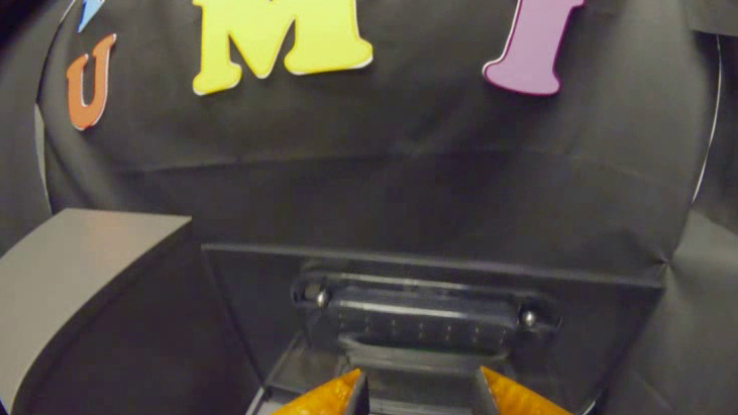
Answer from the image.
From the camera's viewpoint, the closer of the point at column 187, row 263 and the point at column 252, row 76 is the point at column 187, row 263.
Behind the point at column 653, row 81, at a greater camera distance, sits the point at column 518, row 174, by twenty-two centimetres.
The vector from the point at column 187, row 263 to the point at column 683, row 375 has a length of eighty centimetres.
From the lens, the point at column 517, row 15 is about forty-one centimetres away.
The camera is separated from the point at column 683, row 375 by twenty-eight centimetres.
Seen from the camera, the point at column 596, row 28 lies at a depth of thirty-eight centimetres.
